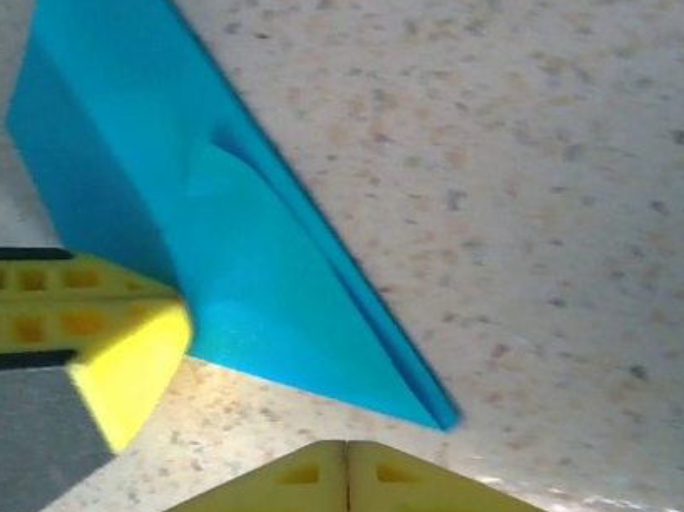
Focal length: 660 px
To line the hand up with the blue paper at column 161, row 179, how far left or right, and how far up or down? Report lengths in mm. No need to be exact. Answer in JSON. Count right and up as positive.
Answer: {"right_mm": -55, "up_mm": 0}
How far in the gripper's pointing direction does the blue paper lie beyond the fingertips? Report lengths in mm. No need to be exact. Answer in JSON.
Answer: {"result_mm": 113}
